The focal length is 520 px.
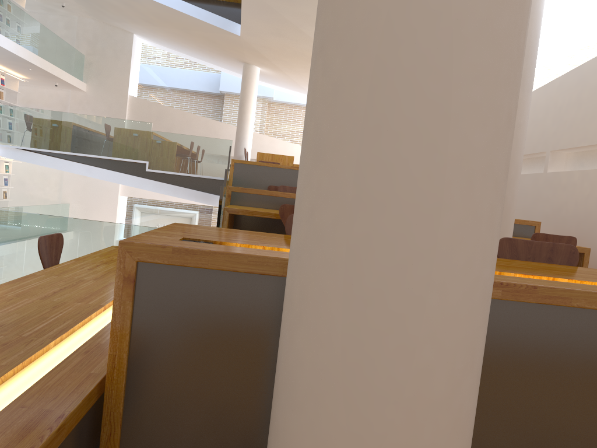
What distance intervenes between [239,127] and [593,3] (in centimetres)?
864

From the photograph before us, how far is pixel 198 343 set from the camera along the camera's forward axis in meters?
1.35

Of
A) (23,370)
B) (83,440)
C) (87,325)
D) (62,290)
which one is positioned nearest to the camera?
(83,440)

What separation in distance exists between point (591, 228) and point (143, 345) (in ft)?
17.0

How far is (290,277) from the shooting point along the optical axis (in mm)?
1058

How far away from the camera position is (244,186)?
25.8 ft

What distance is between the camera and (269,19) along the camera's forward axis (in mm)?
8496

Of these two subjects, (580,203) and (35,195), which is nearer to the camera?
(580,203)

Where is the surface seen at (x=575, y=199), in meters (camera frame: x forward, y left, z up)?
(5.60, -3.00, 0.26)

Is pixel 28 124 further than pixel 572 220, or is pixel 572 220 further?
pixel 28 124

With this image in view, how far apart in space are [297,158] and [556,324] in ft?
44.8

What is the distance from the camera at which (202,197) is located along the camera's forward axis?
1039 cm

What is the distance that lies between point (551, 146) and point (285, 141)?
9381 mm

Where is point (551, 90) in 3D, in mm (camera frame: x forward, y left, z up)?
(6349, -3111, 1643)

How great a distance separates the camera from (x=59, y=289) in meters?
2.33

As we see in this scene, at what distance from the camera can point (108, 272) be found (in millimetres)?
2851

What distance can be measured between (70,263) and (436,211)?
2.61 m

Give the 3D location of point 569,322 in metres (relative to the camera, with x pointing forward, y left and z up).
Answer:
(1.40, -0.73, -0.27)

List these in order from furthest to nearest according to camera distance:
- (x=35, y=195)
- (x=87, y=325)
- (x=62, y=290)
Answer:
1. (x=35, y=195)
2. (x=62, y=290)
3. (x=87, y=325)

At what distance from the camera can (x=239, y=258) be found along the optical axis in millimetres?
1333

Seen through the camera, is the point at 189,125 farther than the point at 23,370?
Yes

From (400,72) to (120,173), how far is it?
399 inches

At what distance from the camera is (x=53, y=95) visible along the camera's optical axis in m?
14.4
